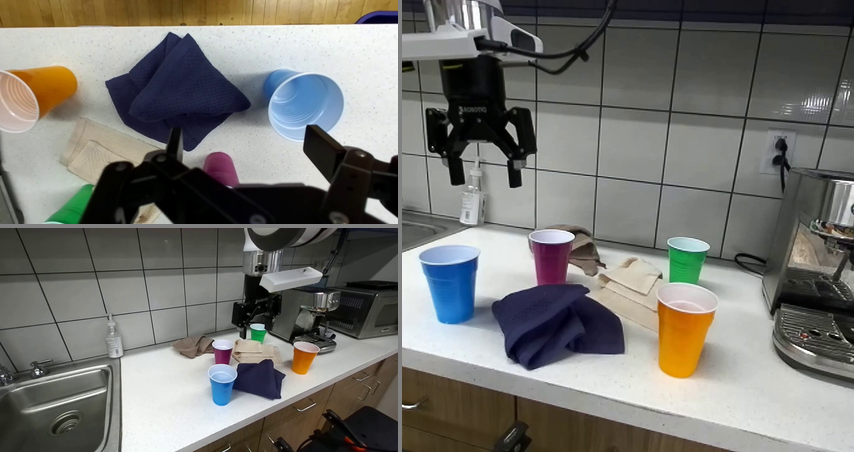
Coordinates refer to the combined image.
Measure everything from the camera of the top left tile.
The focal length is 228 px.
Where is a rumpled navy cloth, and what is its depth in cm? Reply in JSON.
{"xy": [186, 90], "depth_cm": 35.1}
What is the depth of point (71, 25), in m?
1.20
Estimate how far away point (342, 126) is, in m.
0.41
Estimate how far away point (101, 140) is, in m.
0.44
